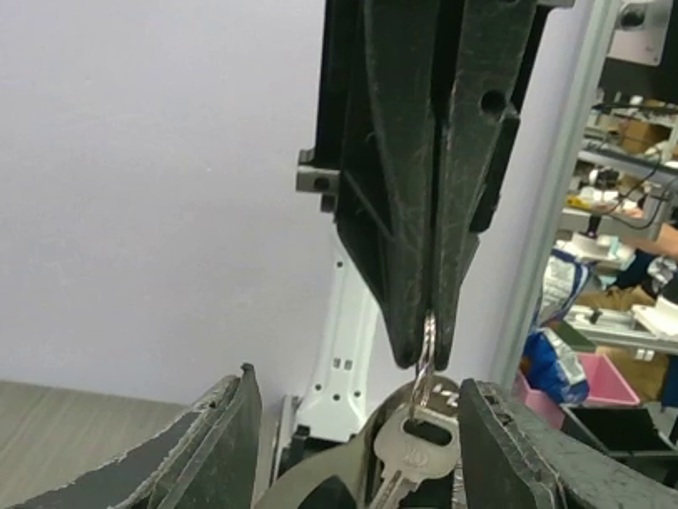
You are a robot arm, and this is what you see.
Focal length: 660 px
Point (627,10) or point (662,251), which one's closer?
point (627,10)
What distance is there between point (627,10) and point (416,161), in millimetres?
836 mm
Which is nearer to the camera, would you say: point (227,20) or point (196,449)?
point (196,449)
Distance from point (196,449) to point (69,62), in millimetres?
776 mm
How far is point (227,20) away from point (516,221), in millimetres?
422 mm
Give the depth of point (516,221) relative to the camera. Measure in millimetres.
842 mm
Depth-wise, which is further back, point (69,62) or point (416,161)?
point (69,62)
